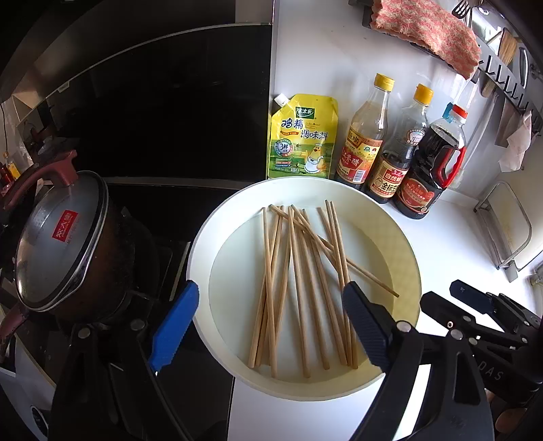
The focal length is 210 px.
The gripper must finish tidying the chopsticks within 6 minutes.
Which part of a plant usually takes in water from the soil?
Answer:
The roots
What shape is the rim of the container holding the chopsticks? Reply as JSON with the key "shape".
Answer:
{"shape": "round"}
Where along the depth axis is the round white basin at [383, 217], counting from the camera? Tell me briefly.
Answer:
Looks like 0.279 m.
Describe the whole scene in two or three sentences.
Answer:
A kitchen counter holds a white basin with wooden chopsticks lying inside it. Behind it stand a seasoning pouch and three bottles of dark liquid, with a lidded pot on the left and a rack of hanging utensils at the upper right. Black robotic gripper arms reach in from the lower edge of the photo.
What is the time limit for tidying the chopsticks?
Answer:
The time limit is 6 minutes.
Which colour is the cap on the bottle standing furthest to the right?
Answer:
Red
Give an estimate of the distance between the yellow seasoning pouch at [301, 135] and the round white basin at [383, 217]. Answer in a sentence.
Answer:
The distance is about 0.210 m.
